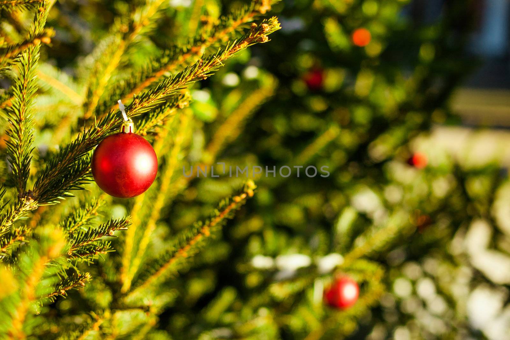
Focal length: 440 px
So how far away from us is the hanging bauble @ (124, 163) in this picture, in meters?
It's about 0.394 m away.
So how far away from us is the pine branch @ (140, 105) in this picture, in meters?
It's about 0.392 m away.
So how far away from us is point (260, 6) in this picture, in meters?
It's about 0.413 m away.
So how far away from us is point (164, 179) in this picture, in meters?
It's about 0.564 m away.
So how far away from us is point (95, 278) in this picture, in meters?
It's about 0.554 m away.
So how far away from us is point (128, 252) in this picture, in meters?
It's about 0.532 m away.
